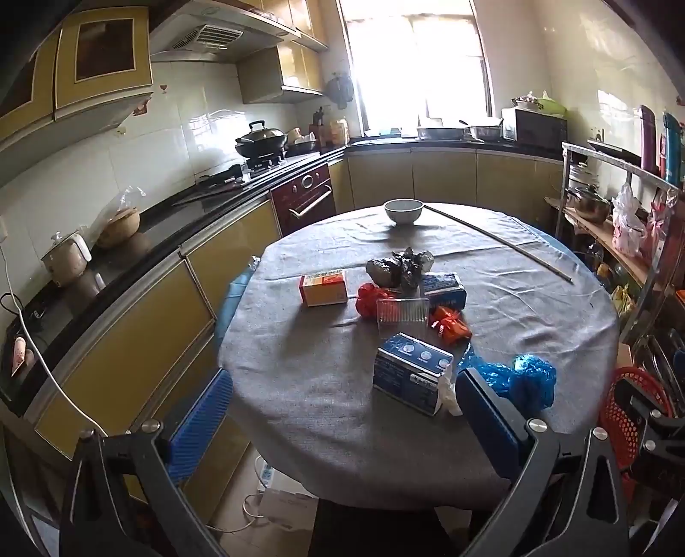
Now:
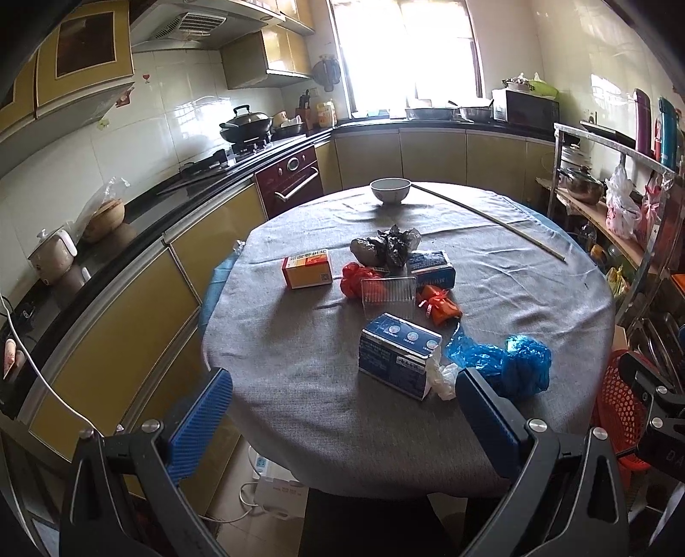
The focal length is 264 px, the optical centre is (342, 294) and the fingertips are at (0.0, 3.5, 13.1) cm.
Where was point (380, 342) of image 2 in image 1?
[395, 360]
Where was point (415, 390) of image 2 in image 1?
[426, 407]
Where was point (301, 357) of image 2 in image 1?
[316, 373]
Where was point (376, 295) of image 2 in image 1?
[390, 315]
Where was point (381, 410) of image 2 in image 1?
[394, 425]
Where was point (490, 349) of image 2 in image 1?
[498, 368]
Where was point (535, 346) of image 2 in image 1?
[541, 365]
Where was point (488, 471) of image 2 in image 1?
[495, 483]
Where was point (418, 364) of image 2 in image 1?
[431, 382]
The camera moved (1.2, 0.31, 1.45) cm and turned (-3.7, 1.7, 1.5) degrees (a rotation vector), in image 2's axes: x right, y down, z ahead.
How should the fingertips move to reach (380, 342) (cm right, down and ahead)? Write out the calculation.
In image 1: (395, 360)
Lens distortion: small
Without the rotation = (395, 360) rotated by (3.7, -1.7, -1.5) degrees = (388, 341)
Shift in x = 388 - 380 = 8 px, too small to triangulate
Depth ~ 28.4 cm
Right of the camera ~ 4.3 cm
Down from the camera ~ 5.3 cm
From the fingertips = (right, down, depth) - fingertips = (4.3, 5.3, 28.4) - (0.0, 3.5, 13.1) = (4.3, 1.8, 15.3) cm
Between the fingers? no
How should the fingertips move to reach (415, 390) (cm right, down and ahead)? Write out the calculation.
In image 1: (426, 407)
Lens distortion: too large to triangulate
Depth ~ 26.8 cm
Right of the camera ~ 8.0 cm
Down from the camera ~ 10.6 cm
From the fingertips = (right, down, depth) - fingertips = (8.0, 10.6, 26.8) - (0.0, 3.5, 13.1) = (8.0, 7.1, 13.7) cm
Between the fingers? no
